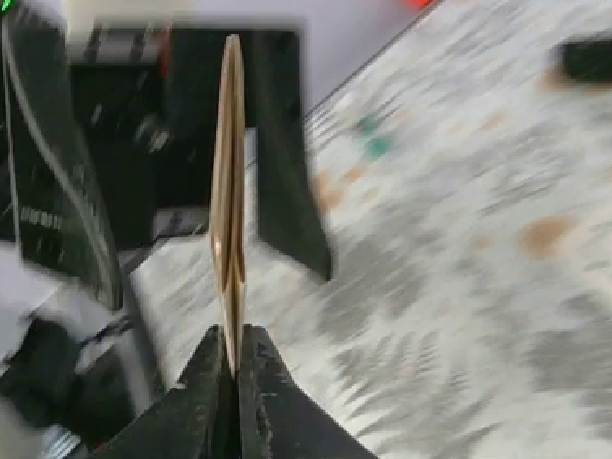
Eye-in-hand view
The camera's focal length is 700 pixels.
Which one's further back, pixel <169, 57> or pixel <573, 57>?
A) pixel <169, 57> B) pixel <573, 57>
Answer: B
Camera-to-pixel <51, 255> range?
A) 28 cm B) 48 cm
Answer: A
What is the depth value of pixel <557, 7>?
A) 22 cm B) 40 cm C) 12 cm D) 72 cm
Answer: D
